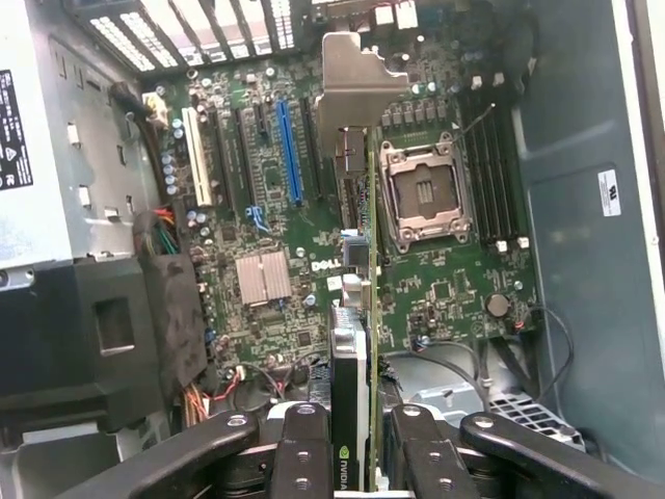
Which of the spot at [135, 100] and the spot at [532, 293] is the camera farther from? Answer: Looks like the spot at [532, 293].
Kindly provide the distance between the spot at [148, 312] and the spot at [235, 252]. Answer: Approximately 12.6 centimeters.
Estimate depth: the spot at [235, 252]. Answer: 37.2 centimeters, roughly.
How much distance separates the camera from the spot at [19, 463]? Answer: It's roughly 24.0 centimeters from the lens.
